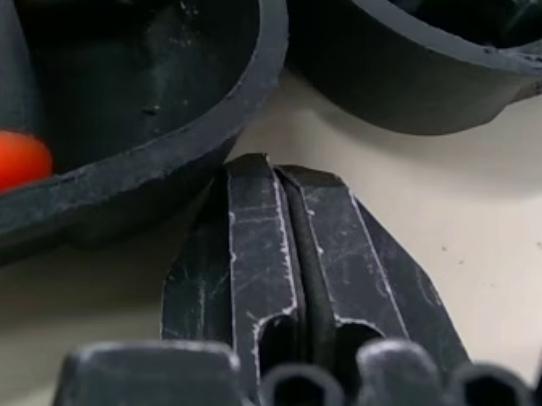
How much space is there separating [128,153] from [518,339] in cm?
7.2

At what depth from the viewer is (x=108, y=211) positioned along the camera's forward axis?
7.3 cm

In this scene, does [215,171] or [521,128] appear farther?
[521,128]

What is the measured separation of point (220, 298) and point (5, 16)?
0.169 feet

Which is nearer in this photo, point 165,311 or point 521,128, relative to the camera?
point 165,311

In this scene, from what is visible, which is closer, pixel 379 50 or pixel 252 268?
pixel 252 268

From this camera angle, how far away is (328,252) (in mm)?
71

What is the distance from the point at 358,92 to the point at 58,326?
65mm

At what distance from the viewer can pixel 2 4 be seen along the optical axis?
3.38 inches

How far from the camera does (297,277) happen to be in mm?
69

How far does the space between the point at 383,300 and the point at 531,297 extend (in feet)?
0.18

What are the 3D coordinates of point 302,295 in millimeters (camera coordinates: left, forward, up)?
(-3, 67, -10)

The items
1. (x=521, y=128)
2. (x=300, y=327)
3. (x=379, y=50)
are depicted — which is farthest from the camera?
(x=521, y=128)

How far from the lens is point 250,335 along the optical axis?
6.1cm

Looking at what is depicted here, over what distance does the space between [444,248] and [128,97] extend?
60 mm

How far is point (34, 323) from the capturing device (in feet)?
0.29

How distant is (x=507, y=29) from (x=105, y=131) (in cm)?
7.7

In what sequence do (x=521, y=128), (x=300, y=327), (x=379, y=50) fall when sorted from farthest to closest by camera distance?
1. (x=521, y=128)
2. (x=379, y=50)
3. (x=300, y=327)

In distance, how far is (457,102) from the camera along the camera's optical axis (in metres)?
0.11

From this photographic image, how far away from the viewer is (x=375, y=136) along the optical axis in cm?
11.8

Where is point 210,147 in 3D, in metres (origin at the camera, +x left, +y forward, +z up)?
(0.007, 0.071, 0.006)

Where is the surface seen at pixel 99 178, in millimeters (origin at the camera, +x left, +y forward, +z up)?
(19, 69, 3)

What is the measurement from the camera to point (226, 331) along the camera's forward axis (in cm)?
6.3
